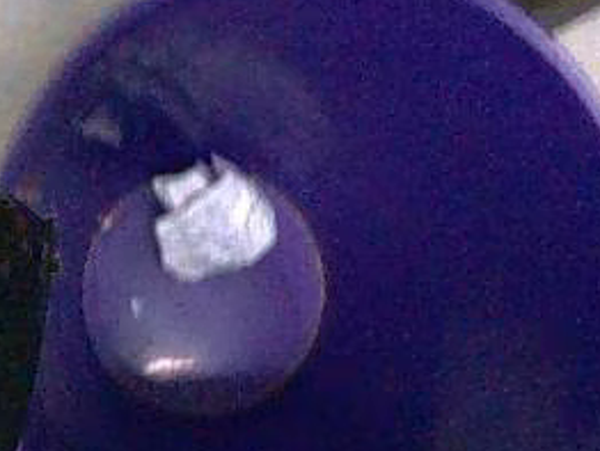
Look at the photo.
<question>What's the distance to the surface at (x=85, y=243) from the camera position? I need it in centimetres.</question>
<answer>Approximately 58.9 centimetres.</answer>
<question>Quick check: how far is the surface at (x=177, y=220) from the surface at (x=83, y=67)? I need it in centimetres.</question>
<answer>My estimate is 28.5 centimetres.</answer>
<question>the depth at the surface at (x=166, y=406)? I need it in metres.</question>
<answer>Close to 0.611 metres.</answer>
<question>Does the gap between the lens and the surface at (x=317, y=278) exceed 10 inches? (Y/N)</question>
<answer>Y</answer>
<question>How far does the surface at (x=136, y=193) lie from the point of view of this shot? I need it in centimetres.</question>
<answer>Approximately 61.4 centimetres.</answer>
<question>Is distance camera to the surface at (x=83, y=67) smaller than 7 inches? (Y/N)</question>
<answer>N</answer>
